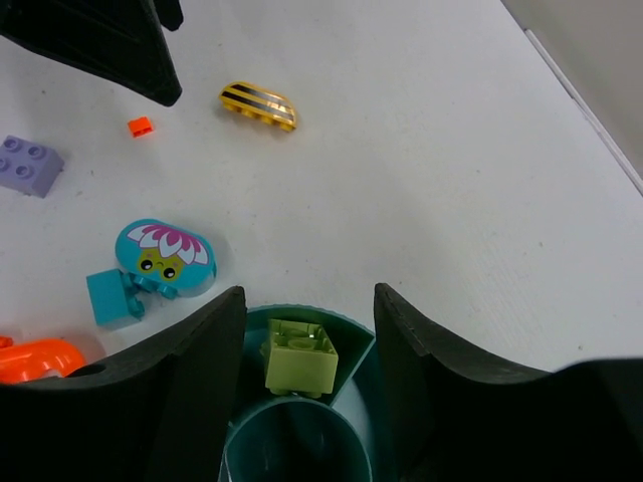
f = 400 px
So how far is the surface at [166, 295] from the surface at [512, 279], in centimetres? 27.7
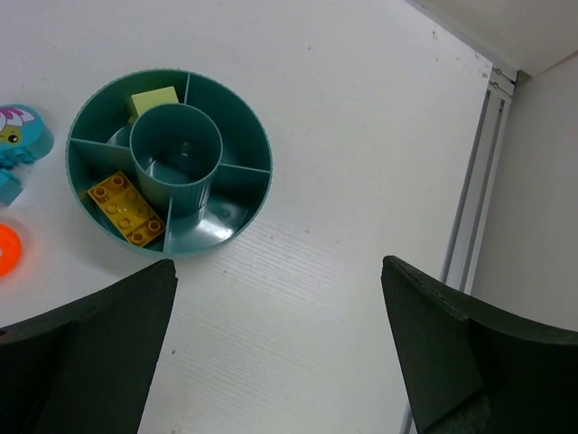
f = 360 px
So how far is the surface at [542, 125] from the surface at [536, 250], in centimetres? 21.3
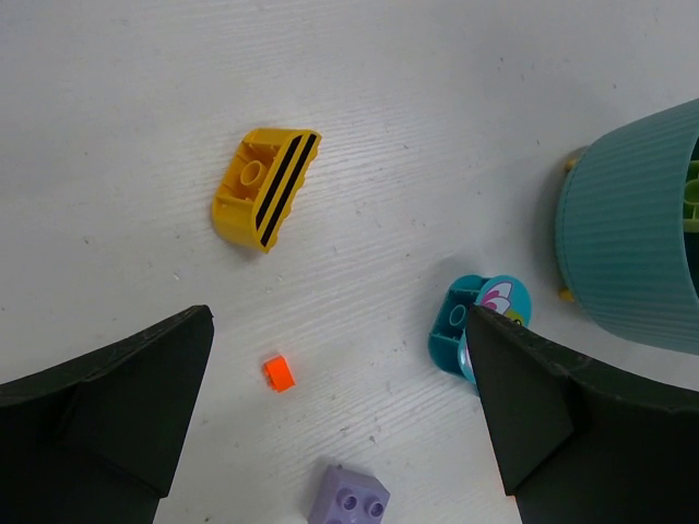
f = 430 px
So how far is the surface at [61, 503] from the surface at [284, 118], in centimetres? 19.4
